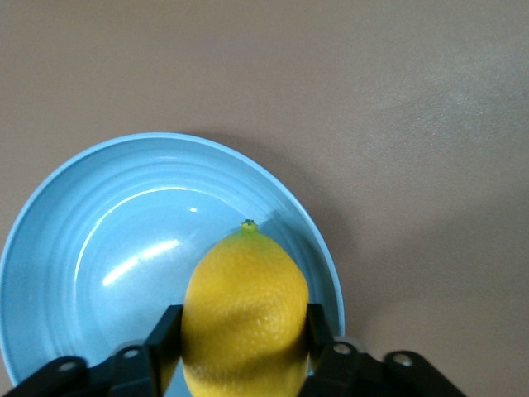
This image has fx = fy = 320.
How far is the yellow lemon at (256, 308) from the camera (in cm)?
13.9
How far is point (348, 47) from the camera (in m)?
0.172
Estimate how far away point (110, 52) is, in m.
0.192
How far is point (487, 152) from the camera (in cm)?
16.5
